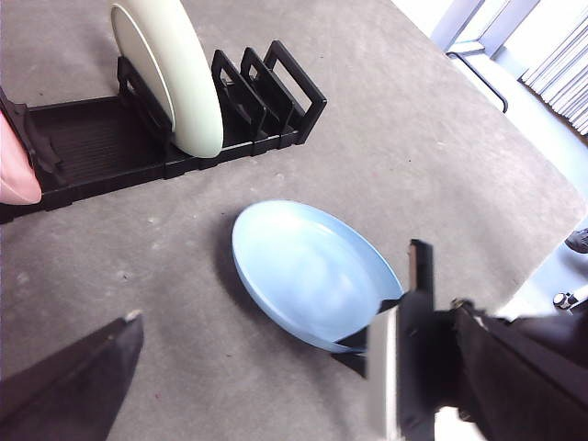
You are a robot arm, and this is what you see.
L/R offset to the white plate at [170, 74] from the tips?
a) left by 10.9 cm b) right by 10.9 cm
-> a) left by 10.9 cm
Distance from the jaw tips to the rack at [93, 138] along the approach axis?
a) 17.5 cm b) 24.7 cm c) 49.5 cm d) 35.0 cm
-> d) 35.0 cm
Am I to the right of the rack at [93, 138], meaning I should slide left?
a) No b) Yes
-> b) Yes
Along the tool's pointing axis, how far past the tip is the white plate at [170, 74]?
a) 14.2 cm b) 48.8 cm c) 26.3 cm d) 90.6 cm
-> c) 26.3 cm
